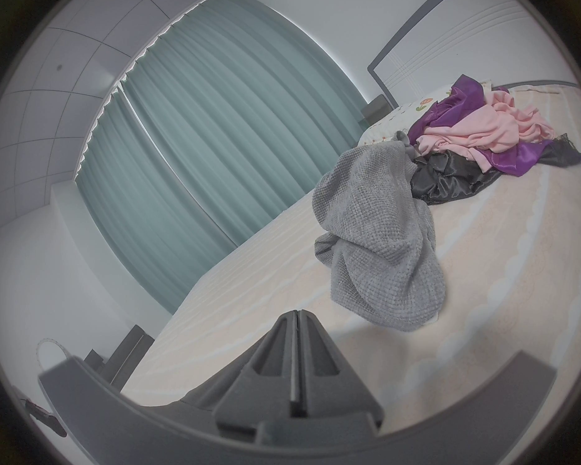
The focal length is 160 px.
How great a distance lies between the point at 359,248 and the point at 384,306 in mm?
56

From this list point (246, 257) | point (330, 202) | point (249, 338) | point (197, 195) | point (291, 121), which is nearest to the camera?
point (330, 202)

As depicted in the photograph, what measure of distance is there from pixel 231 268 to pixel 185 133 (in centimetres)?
126.9

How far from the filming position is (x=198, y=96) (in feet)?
3.276

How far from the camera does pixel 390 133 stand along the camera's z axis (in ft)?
1.824

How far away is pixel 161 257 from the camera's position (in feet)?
5.129

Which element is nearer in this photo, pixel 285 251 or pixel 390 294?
pixel 390 294

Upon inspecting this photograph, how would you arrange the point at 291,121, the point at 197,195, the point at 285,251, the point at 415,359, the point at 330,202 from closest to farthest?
the point at 415,359, the point at 330,202, the point at 285,251, the point at 291,121, the point at 197,195

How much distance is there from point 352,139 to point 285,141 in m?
0.578

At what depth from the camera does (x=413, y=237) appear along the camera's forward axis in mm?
101

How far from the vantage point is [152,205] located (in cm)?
135.1

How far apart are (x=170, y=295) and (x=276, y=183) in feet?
6.484

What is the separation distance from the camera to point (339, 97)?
3.572 ft

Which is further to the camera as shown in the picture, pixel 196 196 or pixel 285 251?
pixel 196 196

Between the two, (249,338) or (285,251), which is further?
(285,251)

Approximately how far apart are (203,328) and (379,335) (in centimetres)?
44.0

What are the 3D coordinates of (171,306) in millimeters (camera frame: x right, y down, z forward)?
(-1659, 1033, 1819)

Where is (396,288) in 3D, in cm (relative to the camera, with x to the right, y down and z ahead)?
(7.0, 3.8, 9.2)

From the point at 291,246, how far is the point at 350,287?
0.972 feet

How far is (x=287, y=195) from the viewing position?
4.308ft

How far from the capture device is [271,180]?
1274mm

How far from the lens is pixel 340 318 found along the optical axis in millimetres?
161

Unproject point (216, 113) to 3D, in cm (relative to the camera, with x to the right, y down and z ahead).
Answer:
(-61.7, -97.8, 106.9)
